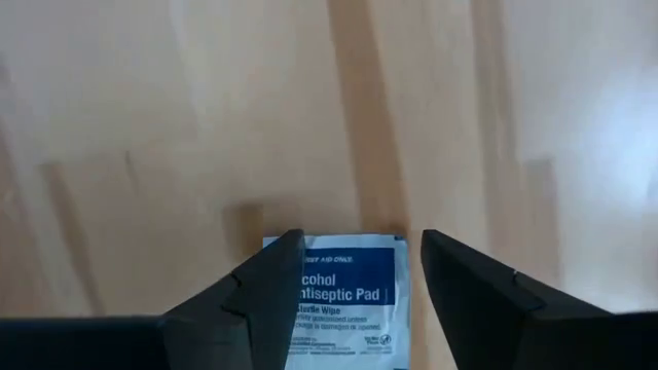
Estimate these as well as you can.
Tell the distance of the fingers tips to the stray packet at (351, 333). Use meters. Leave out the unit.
0.029
